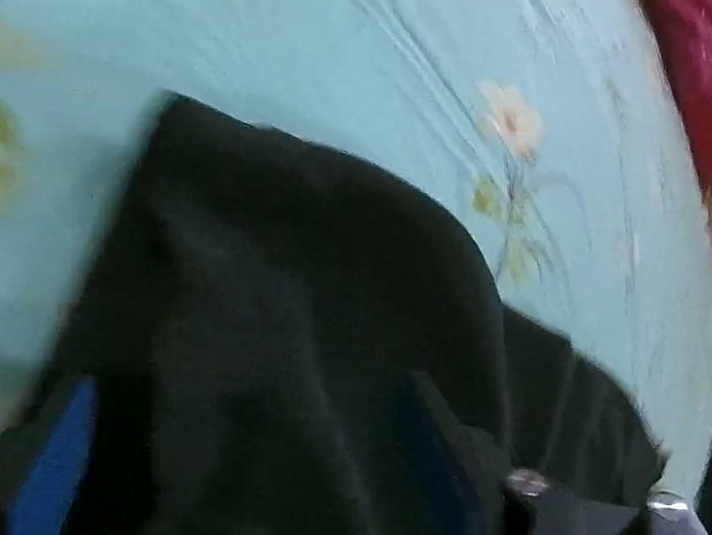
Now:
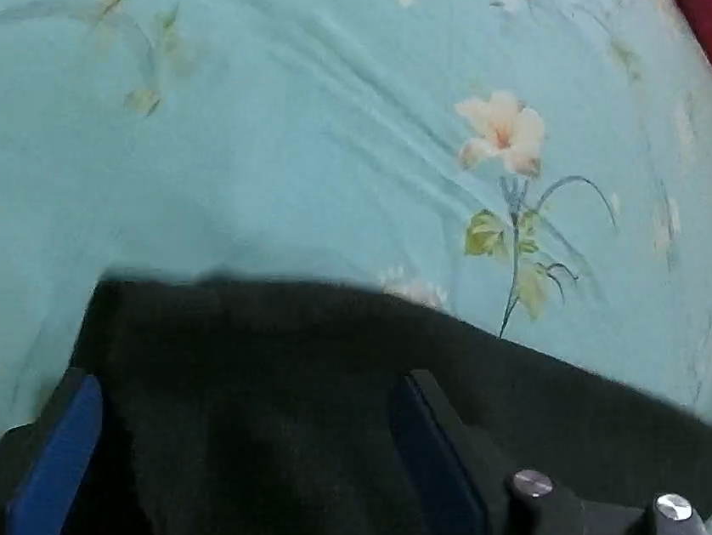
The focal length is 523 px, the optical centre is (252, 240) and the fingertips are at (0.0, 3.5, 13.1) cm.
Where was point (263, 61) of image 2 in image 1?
out of view
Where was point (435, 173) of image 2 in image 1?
[456, 131]
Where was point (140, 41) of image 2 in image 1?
out of view
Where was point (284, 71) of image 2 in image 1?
[352, 6]
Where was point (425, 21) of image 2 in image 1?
[463, 8]
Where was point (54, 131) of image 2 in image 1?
out of view
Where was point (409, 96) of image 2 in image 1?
[443, 62]
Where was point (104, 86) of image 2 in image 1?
out of view
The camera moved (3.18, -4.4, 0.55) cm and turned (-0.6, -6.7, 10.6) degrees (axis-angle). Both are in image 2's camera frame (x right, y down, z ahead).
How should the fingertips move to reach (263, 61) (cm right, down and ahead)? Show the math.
Match in image 1: out of view, so can't triangulate
Estimated depth ≈ 17.8 cm
Right of the camera ≈ 0.4 cm
Down from the camera ≈ -6.3 cm
Offset = (right, down, depth) - fingertips = (0.4, -6.3, 17.8) - (0.0, 3.5, 13.1) = (0.4, -9.8, 4.7) cm
Between the fingers? no
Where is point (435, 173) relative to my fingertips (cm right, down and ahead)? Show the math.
Match in image 1: (456, 131)
Lens distortion: too large to triangulate
Estimated depth ≈ 20.7 cm
Right of the camera ≈ 7.6 cm
Down from the camera ≈ -2.8 cm
Offset = (right, down, depth) - fingertips = (7.6, -2.8, 20.7) - (0.0, 3.5, 13.1) = (7.6, -6.3, 7.6) cm
Between the fingers? no
